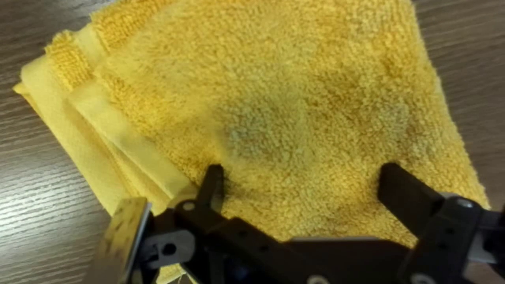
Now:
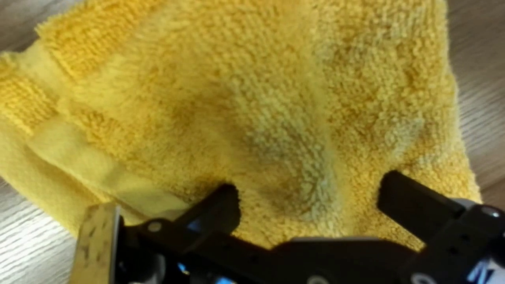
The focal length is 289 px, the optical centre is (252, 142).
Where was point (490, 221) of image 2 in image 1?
on the gripper
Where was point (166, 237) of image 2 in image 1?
on the gripper
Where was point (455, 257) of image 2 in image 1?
on the gripper
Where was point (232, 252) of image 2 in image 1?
on the gripper
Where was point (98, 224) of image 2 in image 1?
on the gripper
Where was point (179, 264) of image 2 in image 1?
on the gripper
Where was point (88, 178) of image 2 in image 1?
moved
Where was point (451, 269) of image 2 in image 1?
on the gripper
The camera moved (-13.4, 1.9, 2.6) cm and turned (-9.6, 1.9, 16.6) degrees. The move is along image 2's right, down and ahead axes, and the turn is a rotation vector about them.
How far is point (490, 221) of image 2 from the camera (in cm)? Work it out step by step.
Same point in image 1: it moves with the camera, so can't triangulate
Depth ≈ 9.8 cm
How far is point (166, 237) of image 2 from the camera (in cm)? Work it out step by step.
Same point in image 1: it moves with the camera, so can't triangulate
Depth ≈ 9.6 cm
